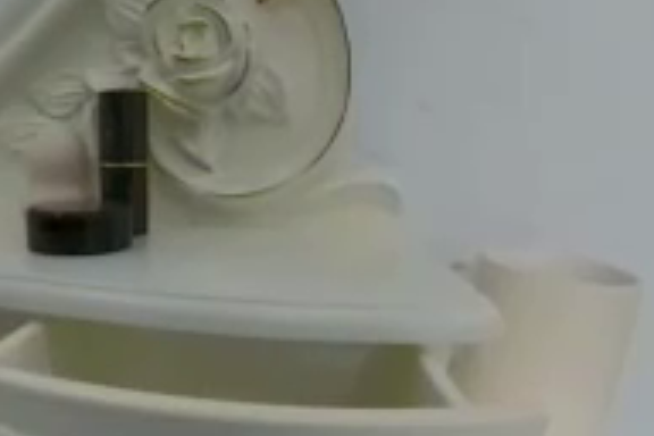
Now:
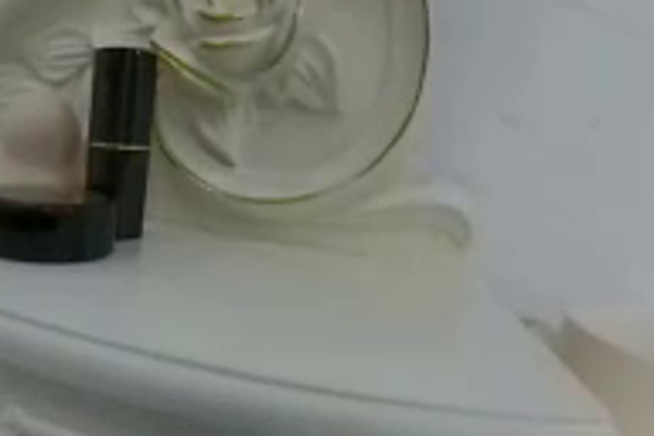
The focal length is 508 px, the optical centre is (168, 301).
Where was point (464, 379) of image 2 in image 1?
[390, 293]
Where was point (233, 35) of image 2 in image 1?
[202, 71]
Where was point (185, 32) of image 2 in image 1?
[164, 71]
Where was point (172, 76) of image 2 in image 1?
[158, 106]
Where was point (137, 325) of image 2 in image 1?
[168, 283]
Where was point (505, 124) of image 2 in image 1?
[419, 114]
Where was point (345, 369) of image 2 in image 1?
[309, 293]
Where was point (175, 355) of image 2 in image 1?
[199, 294]
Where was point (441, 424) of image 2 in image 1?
[372, 315]
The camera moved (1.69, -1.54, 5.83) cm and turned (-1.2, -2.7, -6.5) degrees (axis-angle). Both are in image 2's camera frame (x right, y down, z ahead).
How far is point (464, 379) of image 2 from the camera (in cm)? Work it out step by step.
Same point in image 1: (390, 293)
Lens distortion: too large to triangulate
Estimated depth: about 10.9 cm
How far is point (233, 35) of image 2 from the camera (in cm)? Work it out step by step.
Same point in image 1: (202, 71)
Lens distortion: too large to triangulate
Estimated depth: about 18.8 cm
